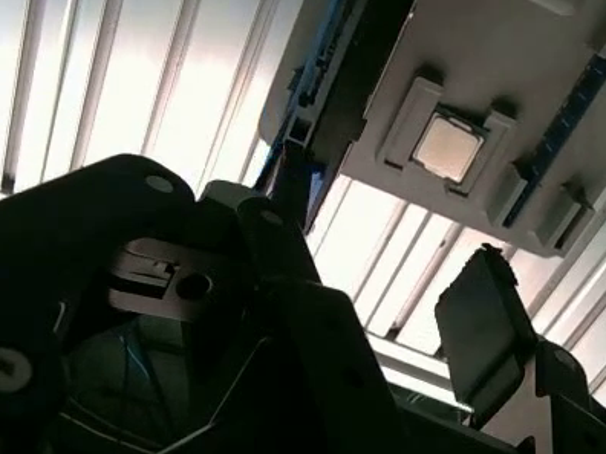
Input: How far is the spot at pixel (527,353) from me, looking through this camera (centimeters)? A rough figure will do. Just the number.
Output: 12
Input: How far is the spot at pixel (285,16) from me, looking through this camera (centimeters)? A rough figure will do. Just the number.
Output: 34
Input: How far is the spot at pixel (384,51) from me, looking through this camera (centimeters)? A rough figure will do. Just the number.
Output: 19
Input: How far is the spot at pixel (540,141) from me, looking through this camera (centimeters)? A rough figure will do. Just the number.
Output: 35
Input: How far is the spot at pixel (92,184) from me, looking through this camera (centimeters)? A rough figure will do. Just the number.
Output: 10
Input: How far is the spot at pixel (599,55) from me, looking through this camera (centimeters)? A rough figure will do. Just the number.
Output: 31
